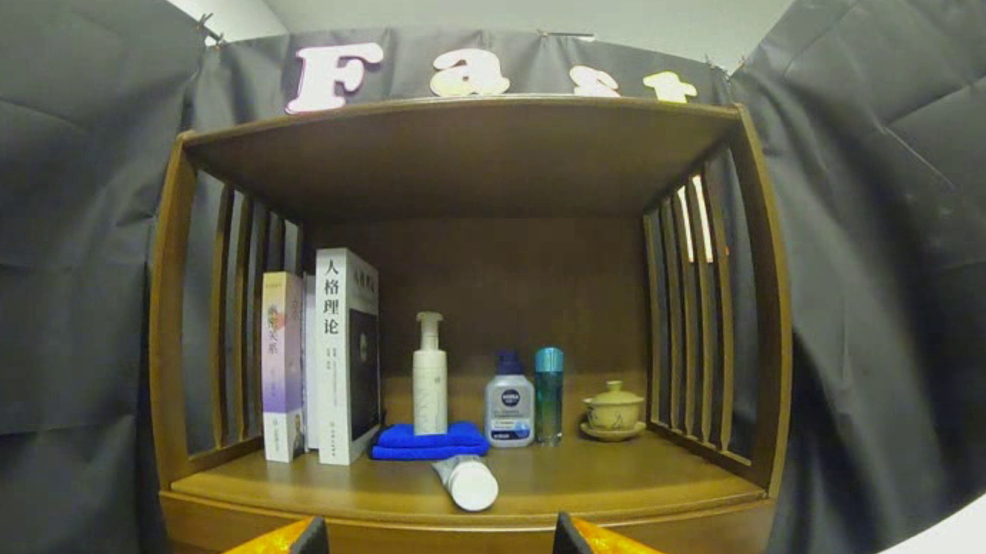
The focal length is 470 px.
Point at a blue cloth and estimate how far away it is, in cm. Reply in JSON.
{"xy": [396, 447], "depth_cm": 52.9}
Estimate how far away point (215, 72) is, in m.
1.117
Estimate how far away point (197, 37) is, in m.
1.089
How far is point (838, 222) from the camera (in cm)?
88.1
